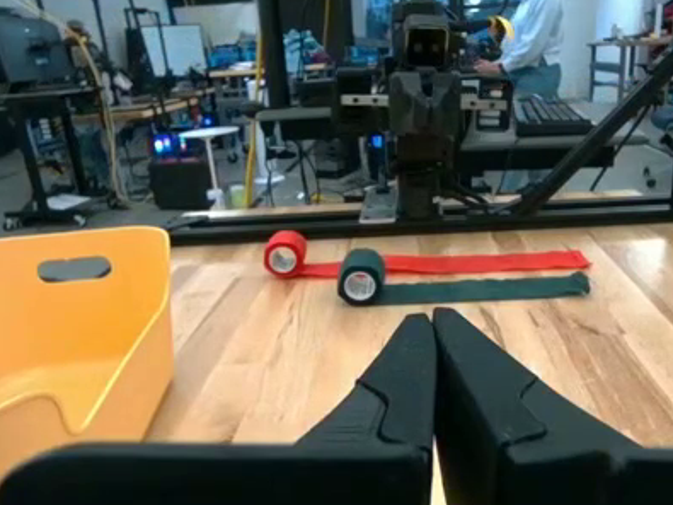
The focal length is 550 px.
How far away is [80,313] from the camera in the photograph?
0.484m

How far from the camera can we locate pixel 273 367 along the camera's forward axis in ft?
1.575

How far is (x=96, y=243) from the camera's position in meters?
0.471

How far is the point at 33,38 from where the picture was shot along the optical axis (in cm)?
406.6

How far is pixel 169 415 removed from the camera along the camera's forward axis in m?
0.429

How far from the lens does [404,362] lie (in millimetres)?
79

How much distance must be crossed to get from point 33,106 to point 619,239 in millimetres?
4369

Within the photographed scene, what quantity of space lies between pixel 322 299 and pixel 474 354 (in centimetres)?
51.7

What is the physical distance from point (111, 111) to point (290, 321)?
454.6 centimetres

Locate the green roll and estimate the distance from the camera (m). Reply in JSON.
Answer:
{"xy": [360, 277], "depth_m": 0.559}

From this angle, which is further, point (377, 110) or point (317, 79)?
point (317, 79)

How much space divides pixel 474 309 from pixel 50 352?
0.383m

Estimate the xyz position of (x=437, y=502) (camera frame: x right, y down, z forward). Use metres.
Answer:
(0.059, 0.146, 0.319)

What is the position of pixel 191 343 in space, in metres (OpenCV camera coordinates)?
(-0.136, 0.086, 0.536)

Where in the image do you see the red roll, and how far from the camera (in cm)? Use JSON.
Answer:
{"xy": [287, 251], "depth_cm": 65.6}

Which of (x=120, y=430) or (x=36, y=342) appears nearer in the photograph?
(x=120, y=430)

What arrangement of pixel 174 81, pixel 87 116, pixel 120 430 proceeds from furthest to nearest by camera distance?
1. pixel 174 81
2. pixel 87 116
3. pixel 120 430

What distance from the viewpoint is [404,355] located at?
0.082 metres

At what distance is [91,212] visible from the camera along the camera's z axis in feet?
14.755
